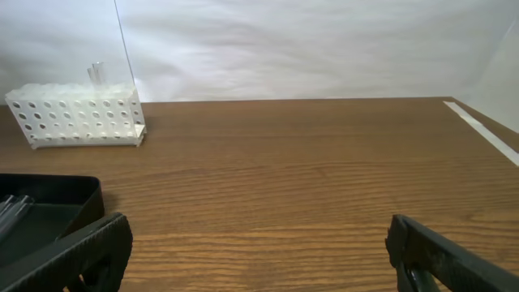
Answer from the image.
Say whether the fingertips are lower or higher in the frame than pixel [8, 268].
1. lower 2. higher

2. higher

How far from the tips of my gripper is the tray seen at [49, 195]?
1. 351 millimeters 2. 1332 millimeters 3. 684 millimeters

1. 351 millimeters

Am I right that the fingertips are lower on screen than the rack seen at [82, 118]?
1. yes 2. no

1. yes

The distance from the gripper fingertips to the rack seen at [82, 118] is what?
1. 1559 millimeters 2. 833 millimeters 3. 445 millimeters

3. 445 millimeters

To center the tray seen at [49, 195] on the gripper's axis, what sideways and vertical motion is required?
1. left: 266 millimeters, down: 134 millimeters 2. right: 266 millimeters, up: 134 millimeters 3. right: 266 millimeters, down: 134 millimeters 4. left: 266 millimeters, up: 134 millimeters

1. left: 266 millimeters, down: 134 millimeters

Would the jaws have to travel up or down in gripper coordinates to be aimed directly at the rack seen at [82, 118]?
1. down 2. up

1. down

